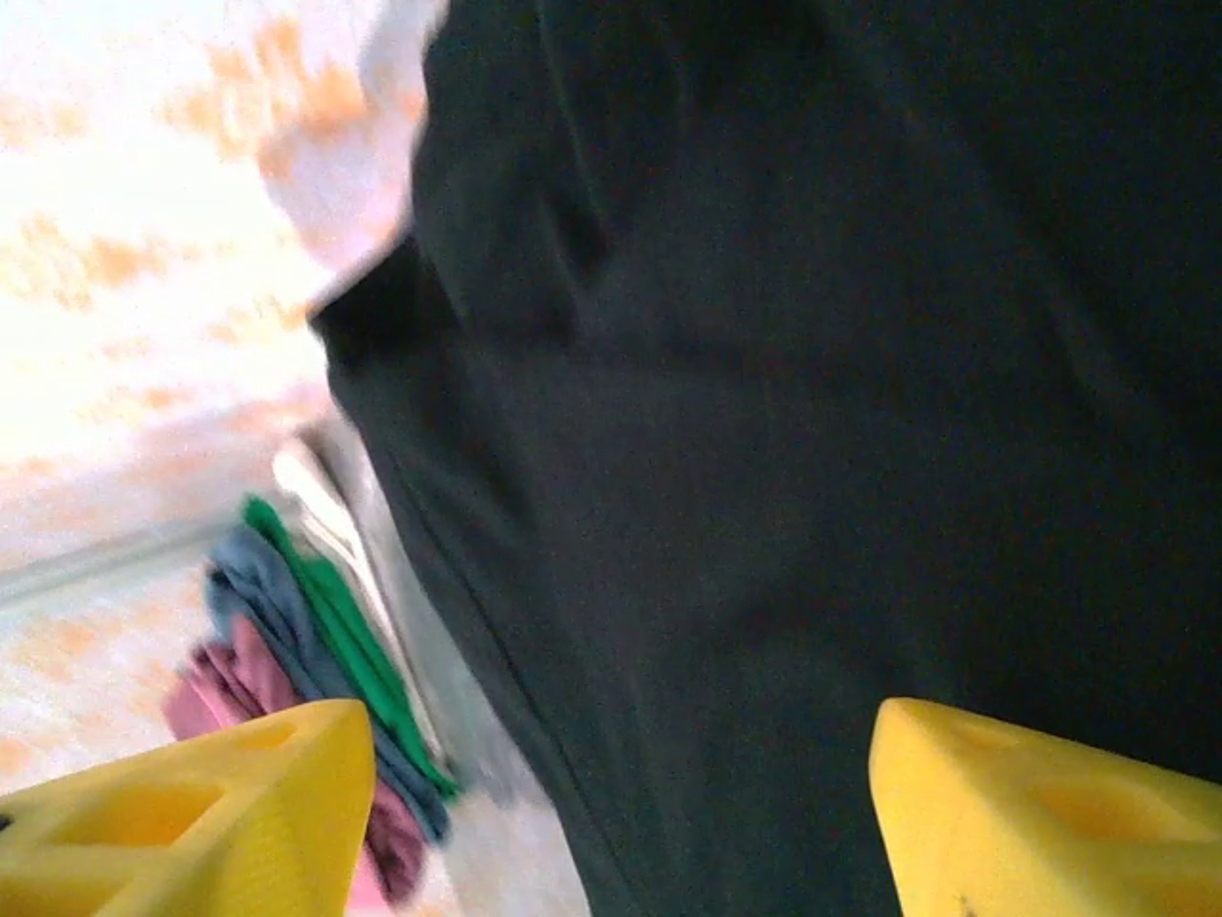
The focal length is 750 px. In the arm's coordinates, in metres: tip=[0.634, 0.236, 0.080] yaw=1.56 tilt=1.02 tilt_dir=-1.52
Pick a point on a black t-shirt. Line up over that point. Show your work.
Black t-shirt: pixel (774, 373)
Spot straight below the gripper: (867, 610)
Error right in the image ≈ -0.025 m
Error up in the image ≈ 0.030 m
Image right, in the arm's axes = (cos(yaw), sin(yaw)) = (cos(1.56), sin(1.56)) = (0.011, 1.000)
Image up, in the arm's axes = (-sin(yaw), cos(yaw)) = (-1.000, 0.011)
Move = error right * image right + error up * image up = -0.025 * (0.011, 1.000) + 0.030 * (-1.000, 0.011) = (-0.030, -0.025) m
New position = tip + move = (0.634, 0.236) + (-0.030, -0.025) = (0.604, 0.211) m
Distance to move = sqrt((-0.030)^2 + (-0.025)^2) = 0.039 m
Already lined up (within 0.02 m)? 0.039 >= 0.02, so no
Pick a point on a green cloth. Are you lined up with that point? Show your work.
Green cloth: pixel (346, 631)
Spot straight below the gripper: (867, 610)
Error right in the image ≈ -0.325 m
Error up in the image ≈ -0.237 m
Image right, in the arm's axes = (cos(yaw), sin(yaw)) = (cos(1.56), sin(1.56)) = (0.011, 1.000)
Image up, in the arm's axes = (-sin(yaw), cos(yaw)) = (-1.000, 0.011)
Move = error right * image right + error up * image up = -0.325 * (0.011, 1.000) + (-0.237) * (-1.000, 0.011) = (0.233, -0.328) m
New position = tip + move = (0.634, 0.236) + (0.233, -0.328) = (0.867, -0.092) m
Distance to move = sqrt(0.233^2 + (-0.328)^2) = 0.402 m
Lined up (within 0.02 m)? 0.402 >= 0.02, so no
